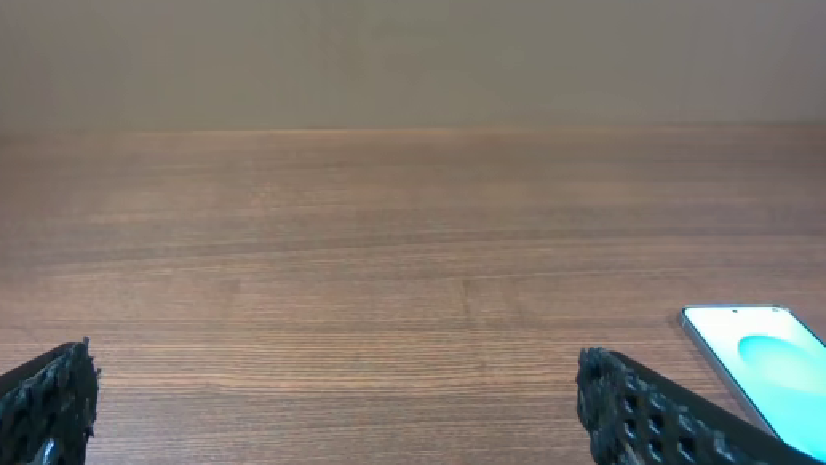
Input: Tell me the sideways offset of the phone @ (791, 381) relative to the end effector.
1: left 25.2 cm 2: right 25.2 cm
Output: 2
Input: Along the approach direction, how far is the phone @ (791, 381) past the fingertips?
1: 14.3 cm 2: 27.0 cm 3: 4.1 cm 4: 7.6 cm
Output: 1
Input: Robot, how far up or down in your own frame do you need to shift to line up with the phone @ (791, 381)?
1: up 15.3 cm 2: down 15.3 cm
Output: 2
